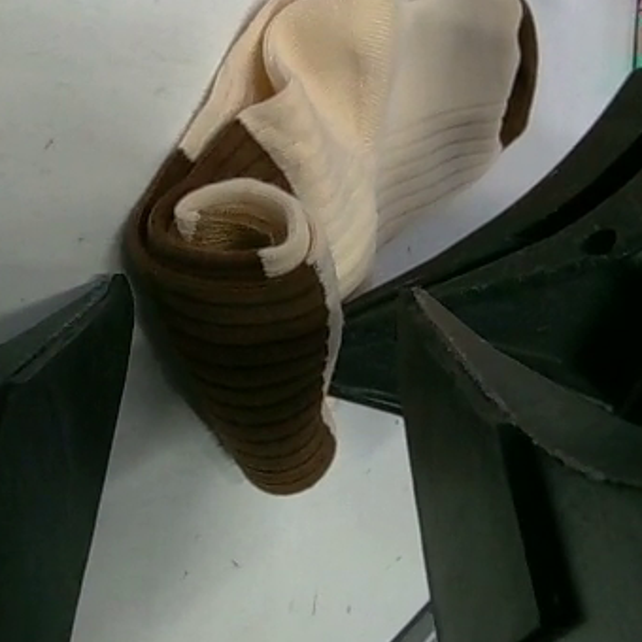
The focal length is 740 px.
hmm, the sock located at x=361, y=102... left of my hand or right? Answer in a sentence.

I'm going with right.

Going 30 mm along the direction the fingers point: short of the sock located at x=361, y=102 still?

Yes.

